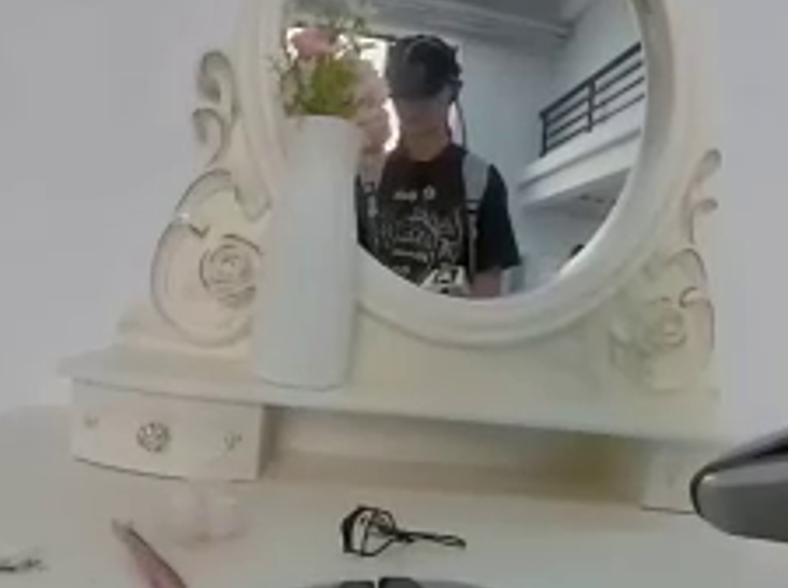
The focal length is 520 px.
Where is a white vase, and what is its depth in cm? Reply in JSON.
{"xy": [302, 257], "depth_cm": 44.7}
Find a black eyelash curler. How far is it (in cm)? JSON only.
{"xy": [394, 533], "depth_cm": 36.6}
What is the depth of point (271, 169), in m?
0.505
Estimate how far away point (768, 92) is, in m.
0.596
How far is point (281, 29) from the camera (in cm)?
50.0
